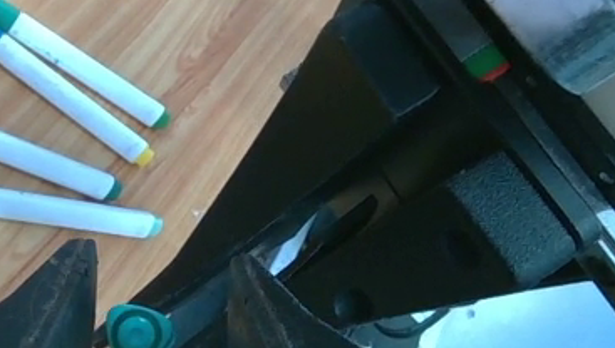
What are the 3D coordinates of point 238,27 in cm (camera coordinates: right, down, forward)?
(-4.4, -9.1, 44.8)

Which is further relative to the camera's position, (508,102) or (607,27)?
(508,102)

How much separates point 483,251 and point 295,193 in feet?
0.134

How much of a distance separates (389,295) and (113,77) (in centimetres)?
23.8

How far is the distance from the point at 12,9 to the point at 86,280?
0.768 feet

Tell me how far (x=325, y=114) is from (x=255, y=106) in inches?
11.83

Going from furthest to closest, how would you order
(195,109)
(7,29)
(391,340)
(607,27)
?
(391,340)
(195,109)
(7,29)
(607,27)

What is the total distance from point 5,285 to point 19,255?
1.5cm

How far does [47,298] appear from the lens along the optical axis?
0.103 m

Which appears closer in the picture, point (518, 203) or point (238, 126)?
point (518, 203)

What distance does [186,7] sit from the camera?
419 mm

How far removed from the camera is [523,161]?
12.5 centimetres

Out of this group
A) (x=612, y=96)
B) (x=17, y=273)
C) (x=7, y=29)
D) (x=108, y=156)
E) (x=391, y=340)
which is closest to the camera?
(x=612, y=96)

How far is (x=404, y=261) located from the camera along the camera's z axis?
0.140 meters

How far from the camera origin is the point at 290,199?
152 millimetres

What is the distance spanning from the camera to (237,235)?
6.38 inches

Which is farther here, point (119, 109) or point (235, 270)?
point (119, 109)

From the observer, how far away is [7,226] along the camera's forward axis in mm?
290

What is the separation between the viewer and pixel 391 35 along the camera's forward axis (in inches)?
5.07

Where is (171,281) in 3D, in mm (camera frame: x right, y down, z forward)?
(-33, 26, 173)

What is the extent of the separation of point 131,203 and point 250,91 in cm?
12.5

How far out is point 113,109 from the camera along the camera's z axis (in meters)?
0.352

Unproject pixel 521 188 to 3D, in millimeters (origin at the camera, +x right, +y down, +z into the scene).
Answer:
(34, 2, 125)
